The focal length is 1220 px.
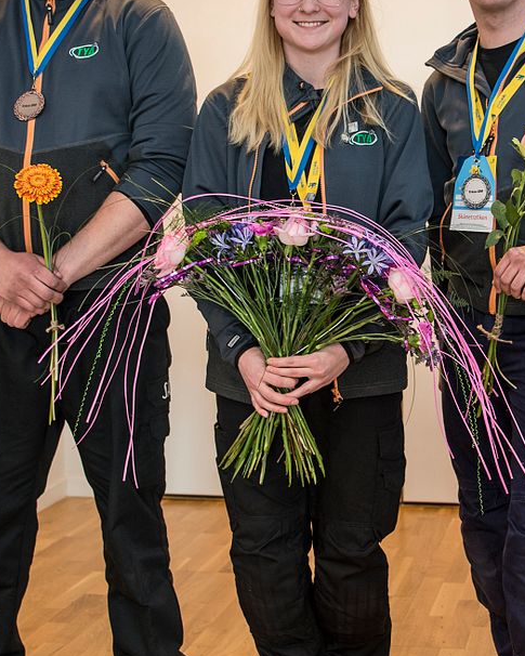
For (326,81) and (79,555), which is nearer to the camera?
(326,81)

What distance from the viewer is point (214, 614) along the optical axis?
3.93m

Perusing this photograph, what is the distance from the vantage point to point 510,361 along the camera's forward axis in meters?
2.69

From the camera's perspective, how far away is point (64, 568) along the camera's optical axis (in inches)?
175

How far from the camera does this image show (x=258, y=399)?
2.54m

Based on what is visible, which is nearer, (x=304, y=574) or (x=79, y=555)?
(x=304, y=574)

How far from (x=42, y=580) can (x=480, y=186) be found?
237cm

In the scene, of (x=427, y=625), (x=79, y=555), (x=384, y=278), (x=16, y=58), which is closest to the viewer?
(x=384, y=278)

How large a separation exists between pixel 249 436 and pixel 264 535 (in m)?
0.25

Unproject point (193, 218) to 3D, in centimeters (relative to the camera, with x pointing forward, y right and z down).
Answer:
(255, -14, -23)

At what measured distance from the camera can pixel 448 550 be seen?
461 centimetres

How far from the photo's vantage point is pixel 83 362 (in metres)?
2.91

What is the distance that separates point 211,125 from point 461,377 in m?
0.79

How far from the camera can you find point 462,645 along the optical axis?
11.8 feet

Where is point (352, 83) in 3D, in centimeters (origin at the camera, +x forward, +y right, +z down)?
(265, 19, -53)

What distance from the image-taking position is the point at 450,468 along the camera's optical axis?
209 inches

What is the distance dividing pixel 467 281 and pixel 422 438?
8.70ft

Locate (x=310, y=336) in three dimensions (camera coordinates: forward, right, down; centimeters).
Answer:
(252, 10, 2)

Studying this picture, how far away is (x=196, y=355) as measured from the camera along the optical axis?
5.53 meters

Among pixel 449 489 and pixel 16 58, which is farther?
pixel 449 489

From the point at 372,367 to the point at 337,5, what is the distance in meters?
0.78

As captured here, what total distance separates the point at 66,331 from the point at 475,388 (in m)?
0.97

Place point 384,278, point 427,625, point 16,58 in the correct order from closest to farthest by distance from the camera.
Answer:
point 384,278, point 16,58, point 427,625
